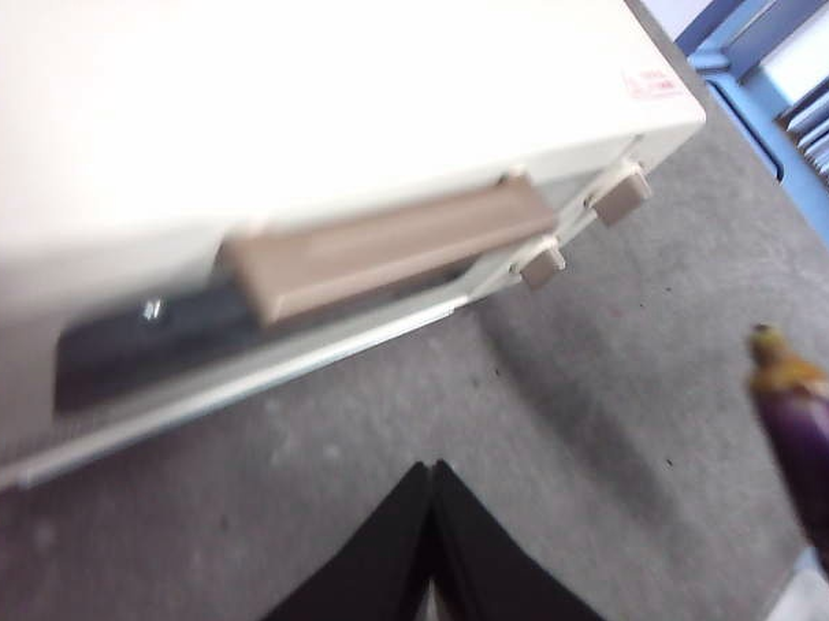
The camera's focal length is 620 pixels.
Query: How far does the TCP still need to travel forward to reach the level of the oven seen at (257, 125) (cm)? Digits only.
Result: 8.6
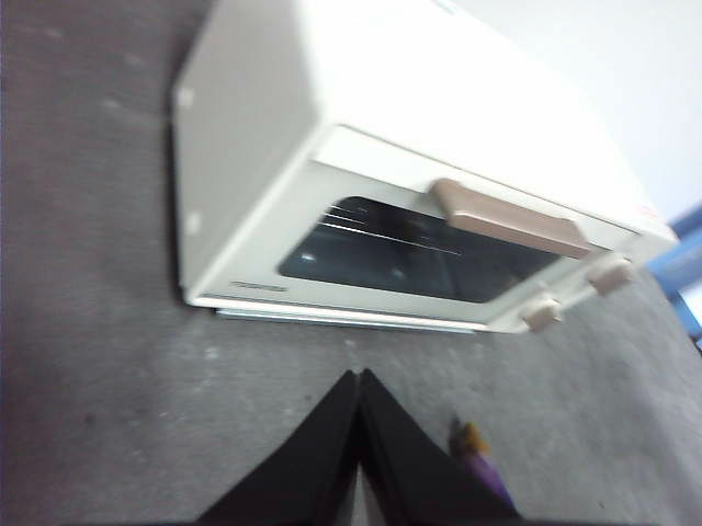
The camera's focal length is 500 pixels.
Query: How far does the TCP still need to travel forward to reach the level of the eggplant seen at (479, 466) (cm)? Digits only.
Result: 22.2
